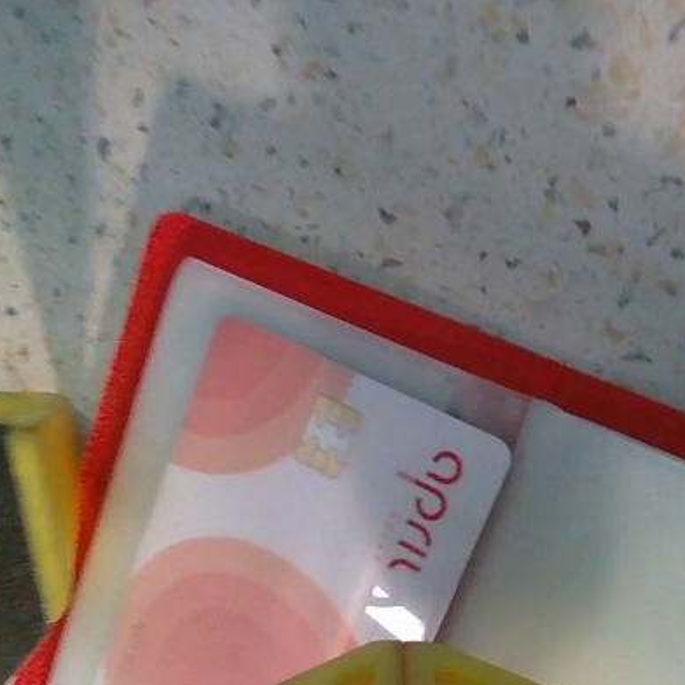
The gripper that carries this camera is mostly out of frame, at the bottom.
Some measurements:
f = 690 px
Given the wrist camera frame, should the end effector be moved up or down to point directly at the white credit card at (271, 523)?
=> up
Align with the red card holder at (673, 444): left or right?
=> right
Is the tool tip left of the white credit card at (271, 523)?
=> nope
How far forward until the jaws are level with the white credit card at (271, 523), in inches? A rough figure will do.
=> 1
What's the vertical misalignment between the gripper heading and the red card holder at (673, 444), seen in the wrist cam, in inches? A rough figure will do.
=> up 1
